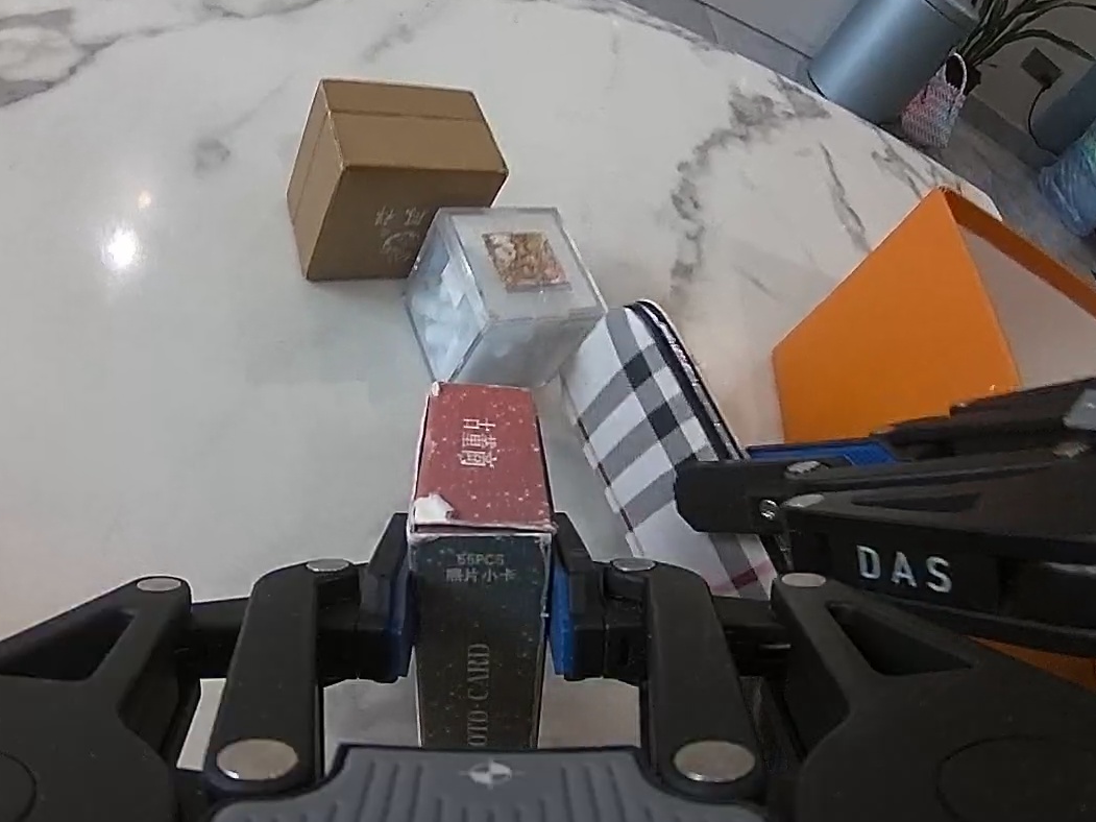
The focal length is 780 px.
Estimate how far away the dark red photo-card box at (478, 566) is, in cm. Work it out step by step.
Real span ≈ 2.1 cm
Opposite edges: (410, 563), (547, 570)
Span in the image = √((547 − 410)² + (570 − 563)²) = 137 px
Distance = focal length × real span / span in the image = 780 × 2.1 / 137 = 12.0 cm
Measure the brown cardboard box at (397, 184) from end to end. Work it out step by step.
Real span ≈ 6.9 cm
Opposite edges: (397, 83), (397, 277)
Span in the image = 277 − 83 = 194 px
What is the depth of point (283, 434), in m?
0.236
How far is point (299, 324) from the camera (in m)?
0.261
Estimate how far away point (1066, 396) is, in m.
0.153
